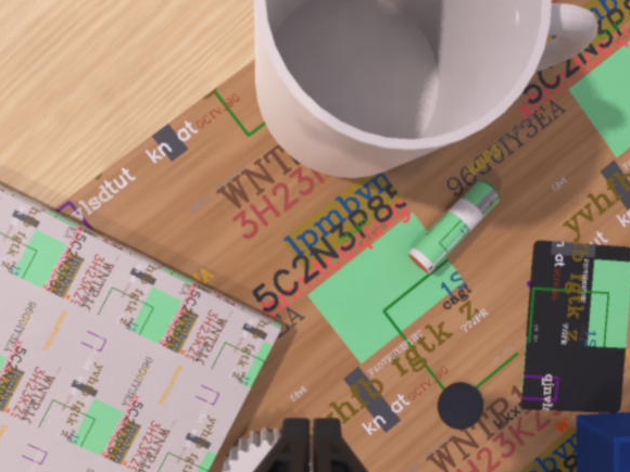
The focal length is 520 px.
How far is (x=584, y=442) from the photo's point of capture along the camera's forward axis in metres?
0.26

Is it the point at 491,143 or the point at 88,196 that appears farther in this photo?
the point at 491,143

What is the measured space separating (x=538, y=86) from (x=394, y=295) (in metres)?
0.13

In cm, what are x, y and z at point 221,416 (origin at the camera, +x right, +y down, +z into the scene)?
(-4.3, 8.2, 23.8)

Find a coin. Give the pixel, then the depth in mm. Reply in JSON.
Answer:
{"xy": [460, 406], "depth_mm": 260}

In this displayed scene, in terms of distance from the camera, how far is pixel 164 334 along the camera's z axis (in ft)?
0.77

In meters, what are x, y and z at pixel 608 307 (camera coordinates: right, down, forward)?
(0.150, 0.037, 0.269)

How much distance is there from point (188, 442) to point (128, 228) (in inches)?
4.00

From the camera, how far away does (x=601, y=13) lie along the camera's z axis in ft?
0.87

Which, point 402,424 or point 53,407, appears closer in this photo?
point 53,407

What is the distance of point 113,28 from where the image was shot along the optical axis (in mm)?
241

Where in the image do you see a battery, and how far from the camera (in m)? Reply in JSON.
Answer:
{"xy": [454, 226], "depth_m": 0.245}

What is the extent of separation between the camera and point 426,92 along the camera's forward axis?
0.25 m

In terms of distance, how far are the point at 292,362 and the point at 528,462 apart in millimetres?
132

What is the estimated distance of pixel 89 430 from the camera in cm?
23.2

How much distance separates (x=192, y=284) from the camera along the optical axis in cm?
23.7

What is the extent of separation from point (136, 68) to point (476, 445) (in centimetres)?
24.6

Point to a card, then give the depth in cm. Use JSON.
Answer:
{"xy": [577, 327], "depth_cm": 26.7}

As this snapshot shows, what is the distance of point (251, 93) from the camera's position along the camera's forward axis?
9.75 inches

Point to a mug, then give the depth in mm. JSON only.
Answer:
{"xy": [400, 61], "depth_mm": 251}
